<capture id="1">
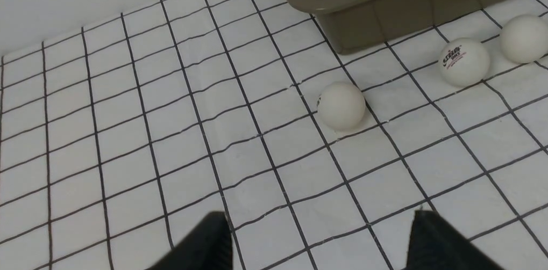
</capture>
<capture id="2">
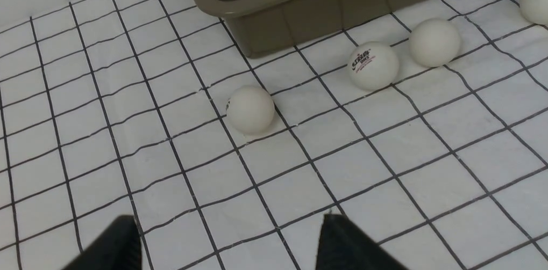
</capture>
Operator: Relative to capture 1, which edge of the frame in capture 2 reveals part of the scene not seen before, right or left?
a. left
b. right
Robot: b. right
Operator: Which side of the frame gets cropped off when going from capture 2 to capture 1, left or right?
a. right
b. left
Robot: a. right
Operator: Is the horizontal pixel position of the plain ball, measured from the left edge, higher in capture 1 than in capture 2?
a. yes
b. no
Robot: a. yes
